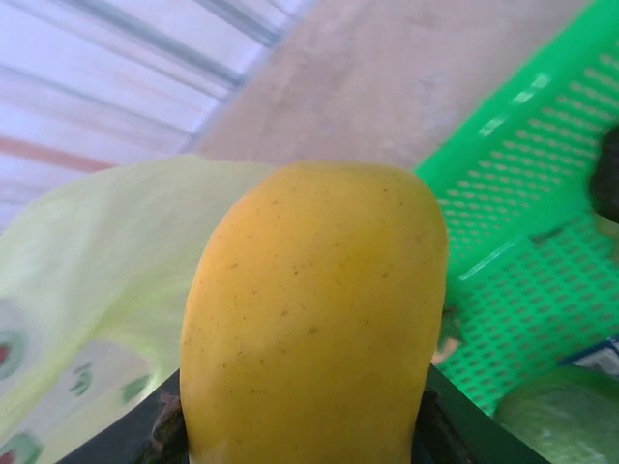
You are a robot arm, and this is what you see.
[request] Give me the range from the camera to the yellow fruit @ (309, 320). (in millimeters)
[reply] It's 61 millimeters away.
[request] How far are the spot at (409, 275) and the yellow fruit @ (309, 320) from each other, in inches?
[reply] The distance is about 0.8 inches.
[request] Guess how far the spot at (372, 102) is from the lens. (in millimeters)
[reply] The spot at (372, 102) sits about 360 millimeters away.
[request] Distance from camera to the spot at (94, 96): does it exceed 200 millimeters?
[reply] Yes
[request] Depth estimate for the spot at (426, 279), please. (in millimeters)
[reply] I'd estimate 68 millimeters.
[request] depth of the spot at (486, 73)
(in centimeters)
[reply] The spot at (486, 73) sits about 28.7 centimeters away.
